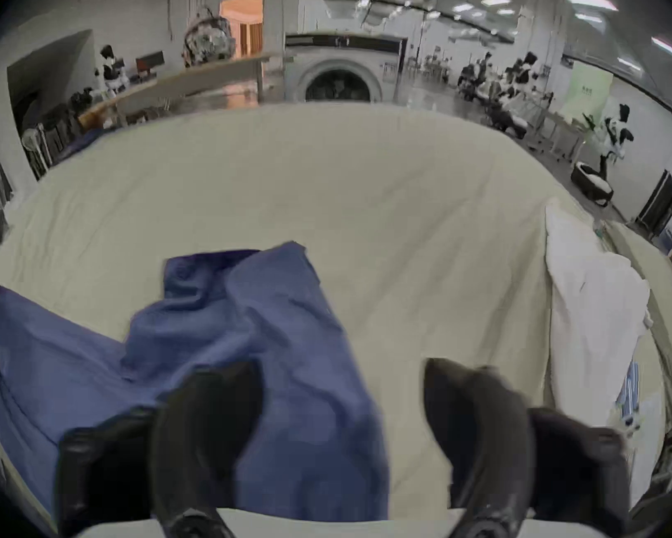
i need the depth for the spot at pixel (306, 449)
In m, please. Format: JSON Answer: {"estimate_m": 0.124}
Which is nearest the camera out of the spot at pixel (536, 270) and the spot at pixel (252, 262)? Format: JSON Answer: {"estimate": "spot at pixel (252, 262)"}
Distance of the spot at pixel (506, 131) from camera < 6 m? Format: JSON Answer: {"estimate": true}
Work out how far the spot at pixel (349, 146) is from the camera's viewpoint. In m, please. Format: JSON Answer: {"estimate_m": 0.392}
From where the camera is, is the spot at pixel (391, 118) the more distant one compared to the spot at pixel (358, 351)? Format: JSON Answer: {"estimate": true}
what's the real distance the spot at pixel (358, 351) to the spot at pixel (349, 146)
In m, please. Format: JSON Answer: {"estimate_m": 0.361}
